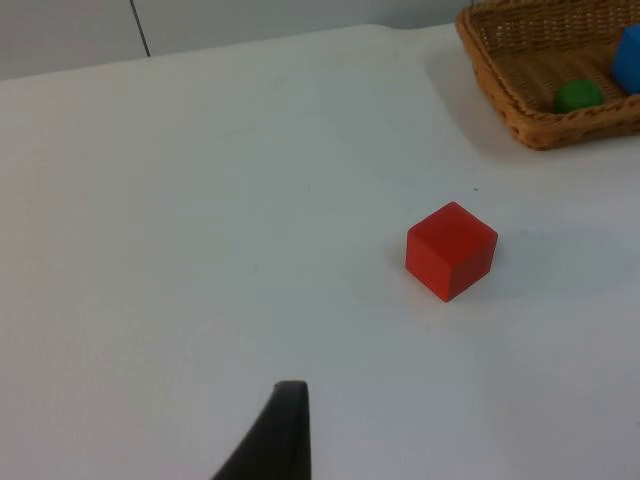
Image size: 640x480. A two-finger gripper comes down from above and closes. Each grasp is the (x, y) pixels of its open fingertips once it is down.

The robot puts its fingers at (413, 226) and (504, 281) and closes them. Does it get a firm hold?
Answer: Yes

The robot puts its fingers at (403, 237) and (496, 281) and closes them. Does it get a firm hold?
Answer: Yes

